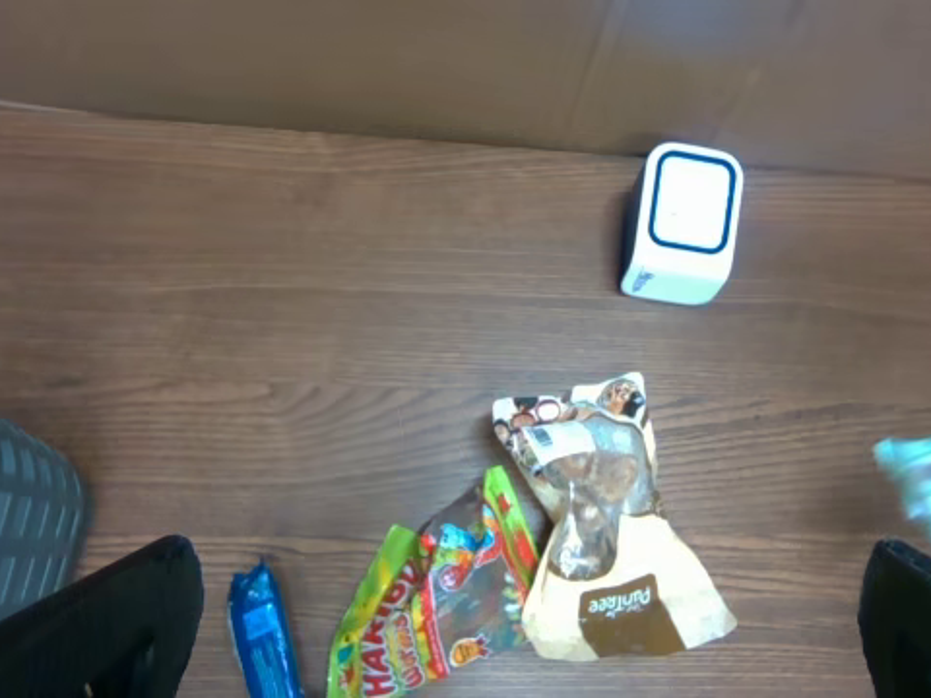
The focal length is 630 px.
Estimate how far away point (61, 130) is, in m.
0.57
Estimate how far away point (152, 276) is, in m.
0.54
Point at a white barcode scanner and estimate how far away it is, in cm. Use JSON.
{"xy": [679, 243], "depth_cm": 54.9}
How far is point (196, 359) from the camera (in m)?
0.52
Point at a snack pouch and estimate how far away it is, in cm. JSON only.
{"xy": [623, 600], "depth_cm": 47.5}
